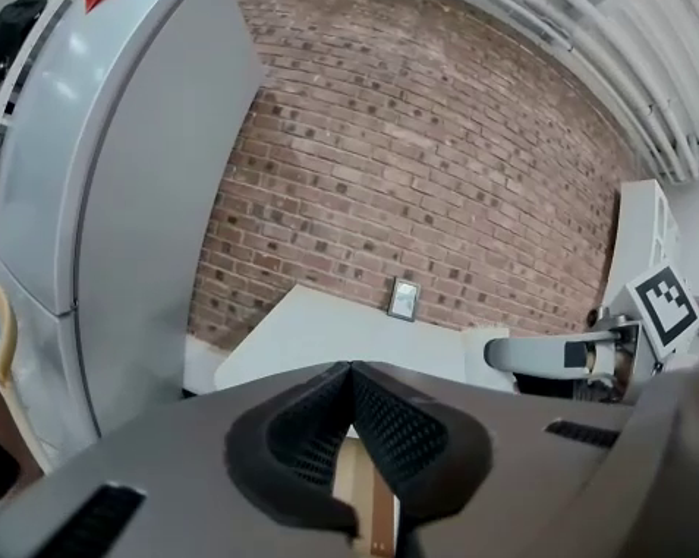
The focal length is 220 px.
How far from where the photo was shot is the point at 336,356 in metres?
0.455

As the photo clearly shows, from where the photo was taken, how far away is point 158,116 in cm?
31.2

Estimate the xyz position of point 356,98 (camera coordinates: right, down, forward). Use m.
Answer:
(0.032, -0.715, 0.719)

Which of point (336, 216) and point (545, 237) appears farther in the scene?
point (545, 237)

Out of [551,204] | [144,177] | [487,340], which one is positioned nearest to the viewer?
[487,340]

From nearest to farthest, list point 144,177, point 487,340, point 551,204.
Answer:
1. point 487,340
2. point 144,177
3. point 551,204

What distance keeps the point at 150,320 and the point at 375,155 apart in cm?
96.0

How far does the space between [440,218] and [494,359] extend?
77.8cm

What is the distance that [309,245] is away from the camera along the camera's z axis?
2.695 ft

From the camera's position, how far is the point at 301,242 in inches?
32.16

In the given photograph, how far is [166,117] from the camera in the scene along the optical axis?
0.334 meters

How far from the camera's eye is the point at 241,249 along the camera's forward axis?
0.805 meters

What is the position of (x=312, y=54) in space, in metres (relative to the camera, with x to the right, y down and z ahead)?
(-0.154, -0.942, 0.662)

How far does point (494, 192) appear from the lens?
2.716ft

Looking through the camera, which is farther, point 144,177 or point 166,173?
point 166,173

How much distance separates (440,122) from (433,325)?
0.860 meters

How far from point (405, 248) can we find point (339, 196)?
0.323 metres

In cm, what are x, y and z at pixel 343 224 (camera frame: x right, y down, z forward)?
(-2.2, -20.4, 81.5)

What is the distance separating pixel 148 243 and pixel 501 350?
71.9 centimetres

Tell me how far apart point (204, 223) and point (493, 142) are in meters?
1.239

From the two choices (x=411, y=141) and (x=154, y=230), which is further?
(x=411, y=141)

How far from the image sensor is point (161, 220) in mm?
473

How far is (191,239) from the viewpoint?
64.7 centimetres
